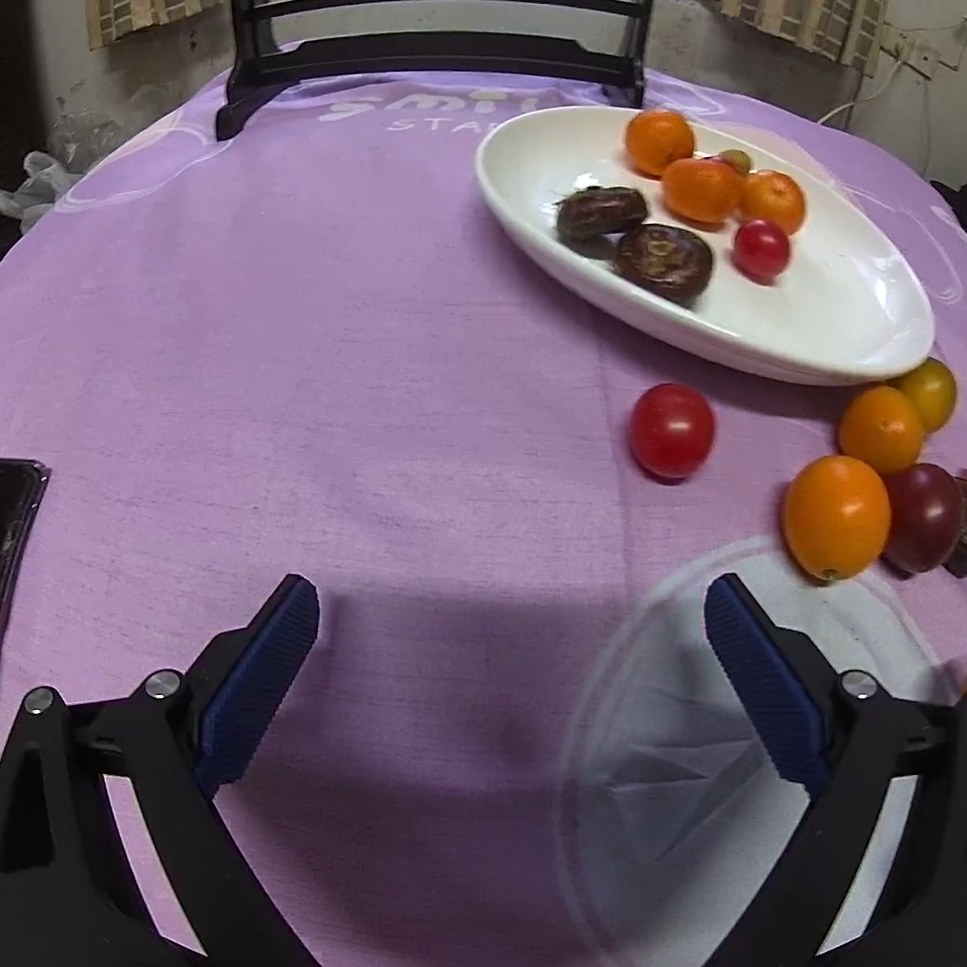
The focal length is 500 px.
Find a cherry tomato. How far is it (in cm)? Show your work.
Pixel: (673, 425)
Opposite edges: (656, 476), (686, 387)
Size in the image = √((686 − 656)² + (476 − 387)²) = 94 px
Actual size ≈ 2.9 cm
Depth = focal length × actual size / size in the image = 500 × 2.9 / 94 = 15.4 cm
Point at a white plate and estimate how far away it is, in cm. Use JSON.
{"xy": [850, 314], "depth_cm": 21.7}
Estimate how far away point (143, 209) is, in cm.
22.8
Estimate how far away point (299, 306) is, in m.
0.188
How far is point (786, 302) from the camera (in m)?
0.213
